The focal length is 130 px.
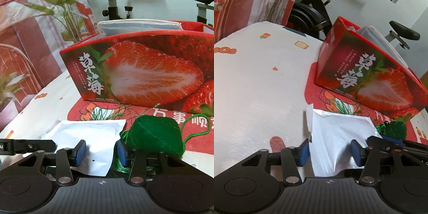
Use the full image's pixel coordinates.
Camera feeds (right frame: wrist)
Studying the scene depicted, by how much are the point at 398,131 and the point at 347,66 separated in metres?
0.161

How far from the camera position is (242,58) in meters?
0.212

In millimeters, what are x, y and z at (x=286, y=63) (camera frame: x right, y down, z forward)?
(-76, -95, 264)

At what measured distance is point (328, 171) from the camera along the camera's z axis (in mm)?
135

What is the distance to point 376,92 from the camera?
0.859 feet

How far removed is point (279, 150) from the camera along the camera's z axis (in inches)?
5.74

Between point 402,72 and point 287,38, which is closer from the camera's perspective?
point 402,72

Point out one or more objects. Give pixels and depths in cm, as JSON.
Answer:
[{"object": "bench", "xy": [246, 99], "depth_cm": 16.7}]

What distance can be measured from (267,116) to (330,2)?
1103 millimetres

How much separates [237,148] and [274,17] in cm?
56.9

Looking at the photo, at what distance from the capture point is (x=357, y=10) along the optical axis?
2.710ft

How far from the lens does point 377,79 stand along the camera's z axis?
236 millimetres

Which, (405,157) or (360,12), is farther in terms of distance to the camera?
(360,12)

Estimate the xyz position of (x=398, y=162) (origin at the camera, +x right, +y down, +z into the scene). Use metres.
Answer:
(0.051, 0.037, 0.068)

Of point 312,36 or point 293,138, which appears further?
point 312,36

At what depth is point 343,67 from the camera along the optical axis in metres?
0.226

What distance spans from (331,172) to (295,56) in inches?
10.49

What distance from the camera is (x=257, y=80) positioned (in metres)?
0.198
